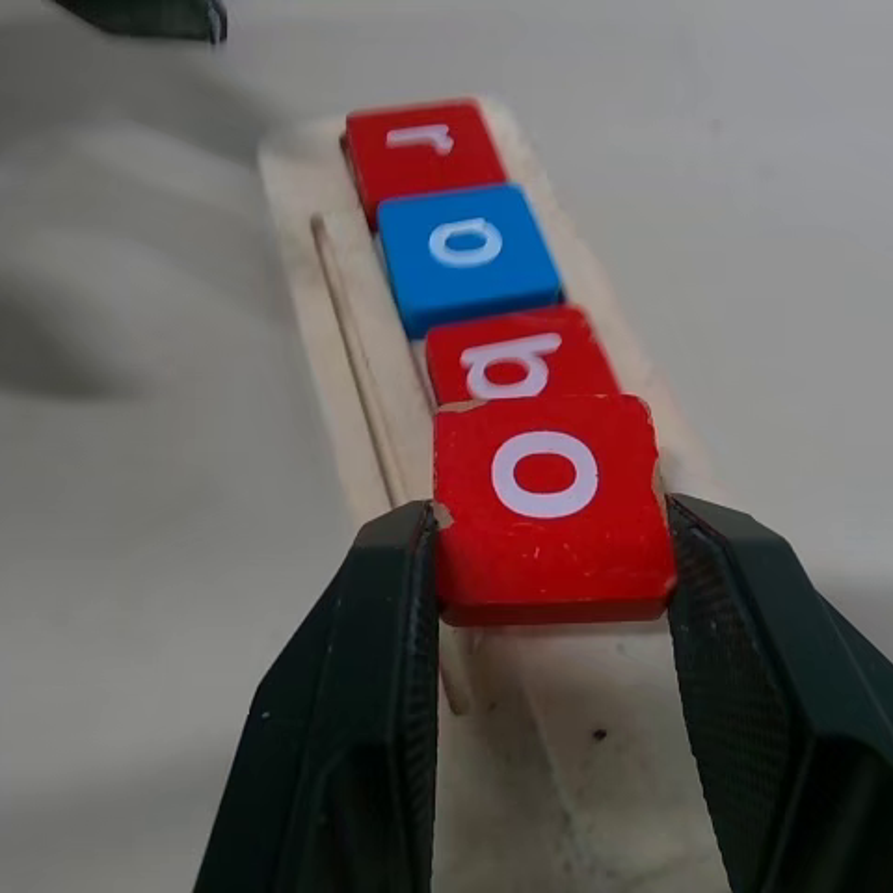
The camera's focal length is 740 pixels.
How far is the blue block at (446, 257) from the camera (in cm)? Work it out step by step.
Real span ≈ 2.7 cm
Edge pixels: (389, 272), (539, 235)
Apparent span = √((539 - 389)² + (272 - 235)²) = 154 px
Distance from the camera = focal length · real span / apparent span = 740 · 2.7 / 154 = 13.0 cm
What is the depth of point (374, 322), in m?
0.126
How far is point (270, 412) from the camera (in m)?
0.133
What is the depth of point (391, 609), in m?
0.070
